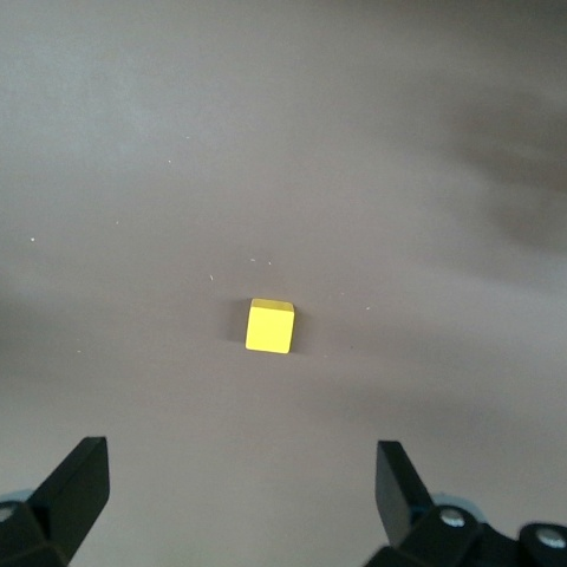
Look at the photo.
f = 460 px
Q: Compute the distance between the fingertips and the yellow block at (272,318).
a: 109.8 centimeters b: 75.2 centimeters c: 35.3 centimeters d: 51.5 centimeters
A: c
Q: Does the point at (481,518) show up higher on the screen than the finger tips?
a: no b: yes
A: a
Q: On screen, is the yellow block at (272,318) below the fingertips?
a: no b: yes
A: a
